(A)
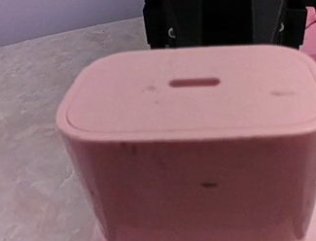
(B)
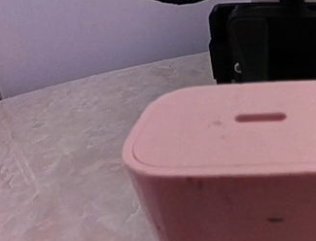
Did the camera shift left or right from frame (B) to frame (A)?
Right.
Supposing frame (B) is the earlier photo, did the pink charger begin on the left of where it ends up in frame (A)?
No.
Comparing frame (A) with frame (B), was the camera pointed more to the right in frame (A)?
Yes.
